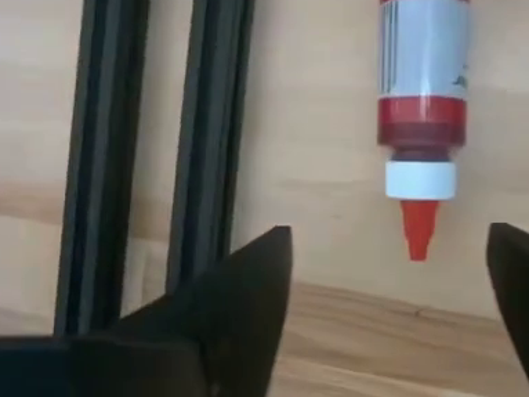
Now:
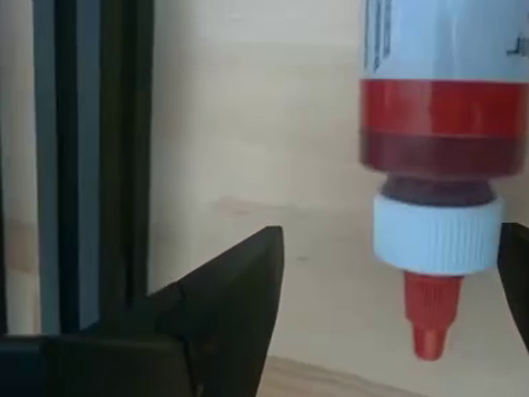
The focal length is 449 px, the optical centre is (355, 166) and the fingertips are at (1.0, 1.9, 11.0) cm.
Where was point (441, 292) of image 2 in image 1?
[424, 211]
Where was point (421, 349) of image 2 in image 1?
[413, 253]
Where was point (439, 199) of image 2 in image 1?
[422, 158]
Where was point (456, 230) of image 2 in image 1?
[431, 173]
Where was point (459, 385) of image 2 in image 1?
[439, 293]
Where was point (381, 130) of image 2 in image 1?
[390, 122]
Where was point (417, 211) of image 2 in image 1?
[410, 164]
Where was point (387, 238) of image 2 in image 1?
[393, 182]
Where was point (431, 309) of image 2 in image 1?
[419, 223]
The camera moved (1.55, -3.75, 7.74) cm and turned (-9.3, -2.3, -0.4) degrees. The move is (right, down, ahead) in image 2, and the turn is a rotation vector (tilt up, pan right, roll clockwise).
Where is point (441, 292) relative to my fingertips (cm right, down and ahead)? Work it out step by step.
Same point in image 1: (424, 211)
Lens distortion: small
With the camera's turn undone = (424, 211) rotated by (9.3, 2.3, 0.4) degrees = (442, 139)
Parallax in y = 139 - 292 = -153 px
Pixels from centre = 139 - 166 = -27 px
Depth = (focal length * move down - pixels from centre * move ahead) / parallax = (449 * (-3.75) - (-27) * 7.74) / (-153) = (-1683.75 - (-208.98)) / (-153) = -1474.77 / (-153) = 9.6 cm
Right of the camera = (x - centre x) * depth / focal length = (441 - 355) * 9.6 / 449 = 1.8 cm
Down from the camera = (y - centre y) * depth / focal length = (292 - 166) * 9.6 / 449 = 2.7 cm
From the fingertips = (right, down, depth) - fingertips = (1.8, 2.7, 9.6) - (1.0, 1.9, 11.0) = (0.8, 0.8, -1.4) cm
Would closing now pinch that exact spot? yes
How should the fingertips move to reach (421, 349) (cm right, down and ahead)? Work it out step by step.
Same point in image 1: (413, 253)
Lens distortion: small
With the camera's turn undone = (413, 253) rotated by (9.3, 2.3, 0.4) degrees = (430, 180)
Parallax in y = 180 - 349 = -169 px
Pixels from centre = 180 - 166 = 14 px
Depth = (focal length * move down - pixels from centre * move ahead) / parallax = (449 * (-3.75) - 14 * 7.74) / (-169) = (-1683.75 - 108.36) / (-169) = -1792.11 / (-169) = 10.6 cm
Right of the camera = (x - centre x) * depth / focal length = (421 - 355) * 10.6 / 449 = 1.6 cm
Down from the camera = (y - centre y) * depth / focal length = (349 - 166) * 10.6 / 449 = 4.3 cm
From the fingertips = (right, down, depth) - fingertips = (1.6, 4.3, 10.6) - (1.0, 1.9, 11.0) = (0.6, 2.4, -0.4) cm
Would closing now pinch that exact spot? no
